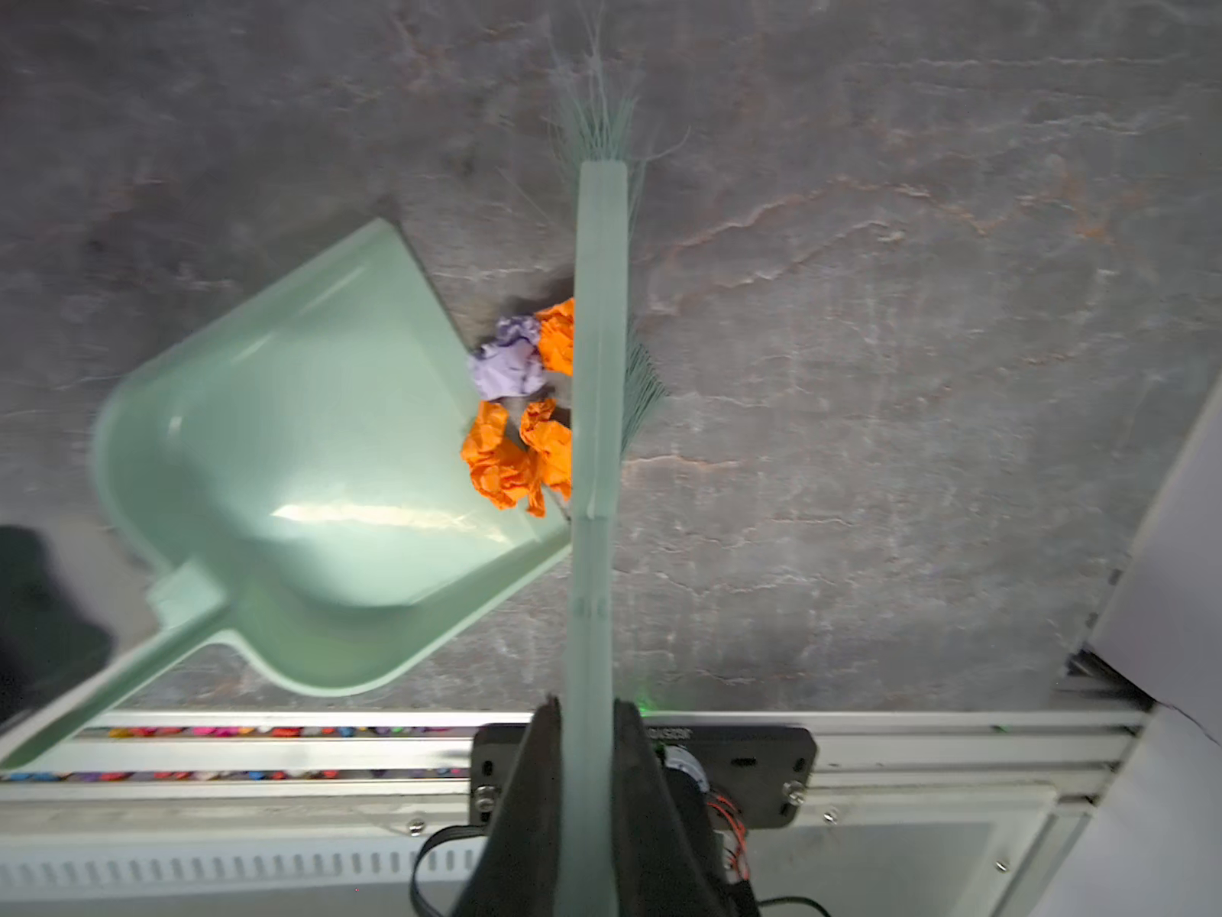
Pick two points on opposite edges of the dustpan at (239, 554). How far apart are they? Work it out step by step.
Actual size ≈ 13.2 cm
Endpoints: (127, 378), (328, 695)
Size in the image = √((328 - 127)² + (695 - 378)²) = 375 px
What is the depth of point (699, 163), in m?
0.190
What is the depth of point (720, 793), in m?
0.317
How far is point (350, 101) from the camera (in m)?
0.173
